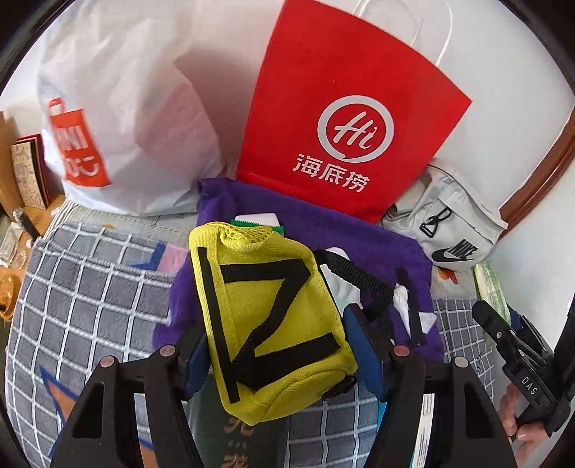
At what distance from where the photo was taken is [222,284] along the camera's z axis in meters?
0.105

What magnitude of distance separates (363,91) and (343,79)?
23 mm

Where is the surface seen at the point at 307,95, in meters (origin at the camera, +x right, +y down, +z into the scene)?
(0.023, -0.150, 0.175)

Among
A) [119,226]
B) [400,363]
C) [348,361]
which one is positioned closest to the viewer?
[400,363]

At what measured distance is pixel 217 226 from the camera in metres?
0.114

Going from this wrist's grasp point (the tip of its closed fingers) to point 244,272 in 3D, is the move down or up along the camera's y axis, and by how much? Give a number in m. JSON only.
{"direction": "up", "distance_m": 0.023}

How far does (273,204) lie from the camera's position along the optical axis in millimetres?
281

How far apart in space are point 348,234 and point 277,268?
0.219 metres

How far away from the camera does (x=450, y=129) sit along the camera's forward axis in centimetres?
17.5

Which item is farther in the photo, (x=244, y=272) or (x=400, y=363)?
(x=244, y=272)

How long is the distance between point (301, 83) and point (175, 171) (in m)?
0.151

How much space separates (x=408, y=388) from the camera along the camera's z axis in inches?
2.05

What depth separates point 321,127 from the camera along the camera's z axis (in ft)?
0.671

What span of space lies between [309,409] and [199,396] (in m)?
0.127

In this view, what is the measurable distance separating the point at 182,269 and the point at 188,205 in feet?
0.285

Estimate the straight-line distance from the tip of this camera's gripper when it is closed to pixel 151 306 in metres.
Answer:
0.153

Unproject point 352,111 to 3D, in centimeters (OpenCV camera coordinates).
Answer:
(6.9, -13.9, 18.4)

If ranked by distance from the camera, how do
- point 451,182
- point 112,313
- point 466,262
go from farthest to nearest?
point 466,262 → point 451,182 → point 112,313

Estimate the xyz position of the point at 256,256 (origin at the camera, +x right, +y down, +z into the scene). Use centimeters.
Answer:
(-1.5, 0.3, 11.9)

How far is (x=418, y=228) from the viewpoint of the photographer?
0.322 m

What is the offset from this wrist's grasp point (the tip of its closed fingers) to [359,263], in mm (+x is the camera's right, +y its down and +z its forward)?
(110, -15, 179)

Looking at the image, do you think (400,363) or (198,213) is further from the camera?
(198,213)

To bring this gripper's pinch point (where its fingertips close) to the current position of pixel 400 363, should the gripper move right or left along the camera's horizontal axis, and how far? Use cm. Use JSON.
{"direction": "right", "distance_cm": 4.2}

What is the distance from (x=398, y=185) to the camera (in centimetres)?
26.0

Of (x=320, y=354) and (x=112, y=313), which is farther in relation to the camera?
(x=112, y=313)

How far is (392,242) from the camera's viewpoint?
328 mm

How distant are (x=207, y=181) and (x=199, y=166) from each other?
2.1cm
